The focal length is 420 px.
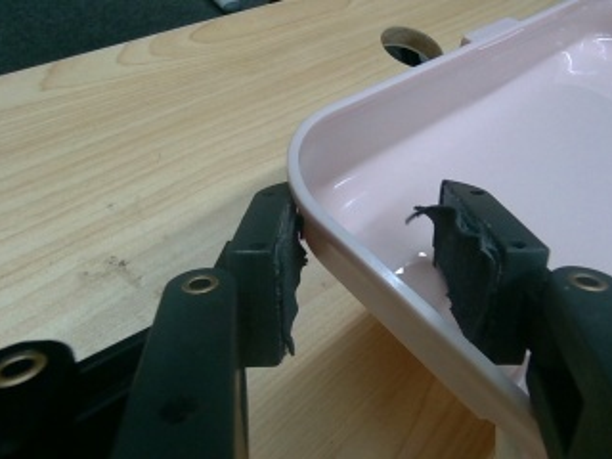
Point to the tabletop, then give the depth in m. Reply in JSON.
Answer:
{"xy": [410, 46], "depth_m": 0.313}

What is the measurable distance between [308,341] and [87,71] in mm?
188

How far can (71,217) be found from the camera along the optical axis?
0.613 ft

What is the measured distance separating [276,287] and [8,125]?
0.196m

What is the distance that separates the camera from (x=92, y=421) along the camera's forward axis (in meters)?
0.060

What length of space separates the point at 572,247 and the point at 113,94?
0.229 meters

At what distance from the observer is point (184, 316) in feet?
0.208

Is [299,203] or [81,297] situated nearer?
[299,203]

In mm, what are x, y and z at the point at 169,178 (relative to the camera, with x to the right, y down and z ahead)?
(-65, -24, 206)

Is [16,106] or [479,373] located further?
[16,106]

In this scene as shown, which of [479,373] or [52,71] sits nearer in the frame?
[479,373]

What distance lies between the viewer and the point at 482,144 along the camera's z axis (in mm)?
157

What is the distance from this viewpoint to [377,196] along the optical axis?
140 millimetres

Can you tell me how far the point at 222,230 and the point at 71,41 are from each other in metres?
1.236

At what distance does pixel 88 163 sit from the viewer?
0.203 m

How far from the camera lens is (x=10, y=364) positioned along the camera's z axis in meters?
0.060

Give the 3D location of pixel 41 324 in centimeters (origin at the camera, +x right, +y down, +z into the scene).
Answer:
(-9.8, 3.5, 16.2)

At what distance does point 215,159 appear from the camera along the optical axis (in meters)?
0.217
